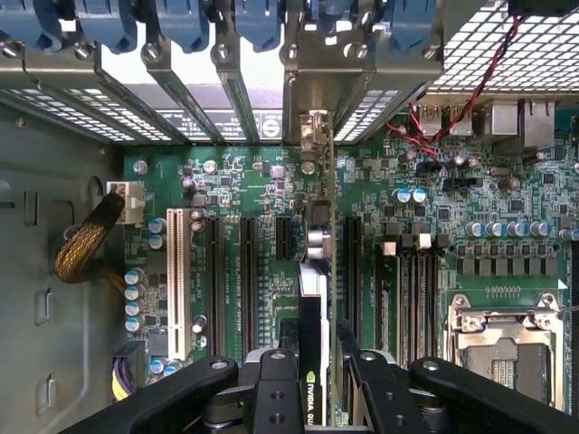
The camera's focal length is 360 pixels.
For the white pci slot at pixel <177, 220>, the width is one centimetre.
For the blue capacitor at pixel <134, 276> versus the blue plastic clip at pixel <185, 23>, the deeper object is the blue capacitor.
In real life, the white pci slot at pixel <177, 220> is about eight centimetres long.
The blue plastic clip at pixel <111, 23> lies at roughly nine centimetres from the camera.
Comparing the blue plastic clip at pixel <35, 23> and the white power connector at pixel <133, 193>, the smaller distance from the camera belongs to the blue plastic clip.
